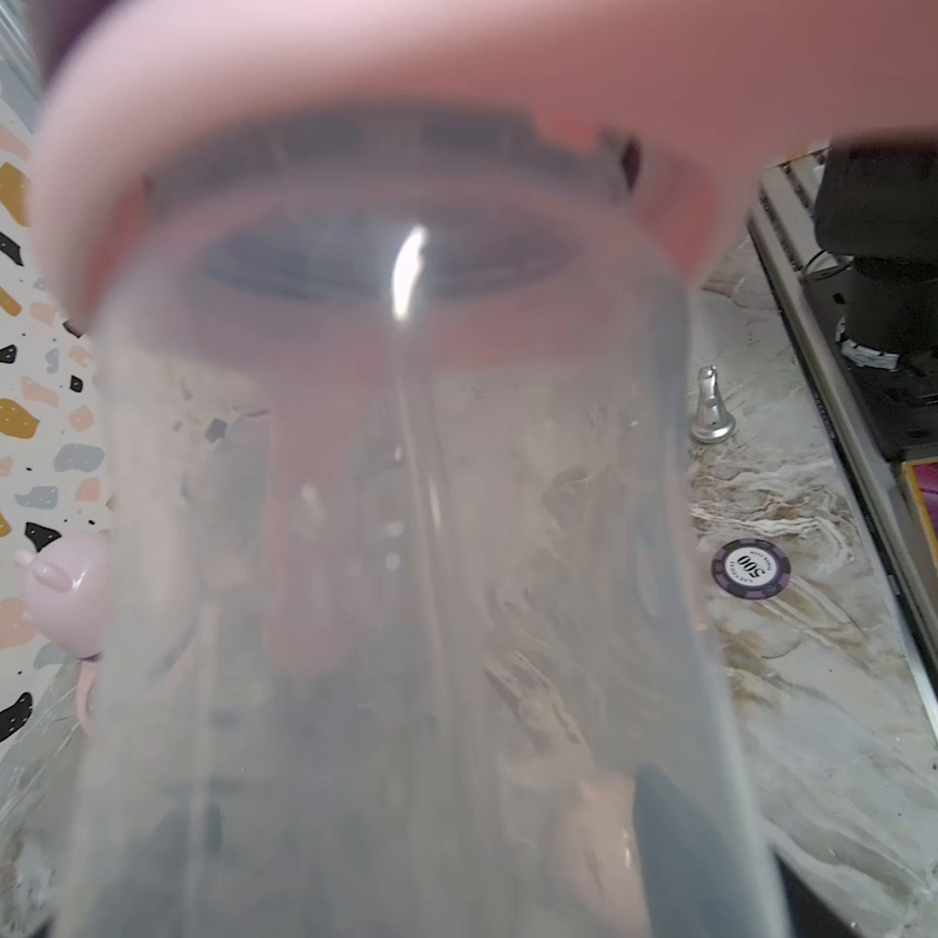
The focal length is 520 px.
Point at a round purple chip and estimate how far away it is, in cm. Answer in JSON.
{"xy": [753, 568], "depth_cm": 32.9}
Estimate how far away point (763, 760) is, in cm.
26.5
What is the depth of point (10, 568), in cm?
55.5
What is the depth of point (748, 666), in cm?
29.5
